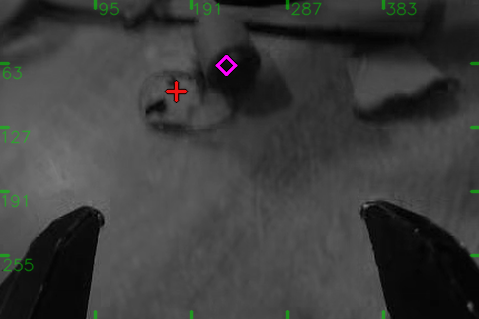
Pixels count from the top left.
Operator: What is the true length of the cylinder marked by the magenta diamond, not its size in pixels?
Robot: 4.6 centimeters
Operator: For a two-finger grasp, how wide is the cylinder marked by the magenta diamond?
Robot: 2.7 centimeters
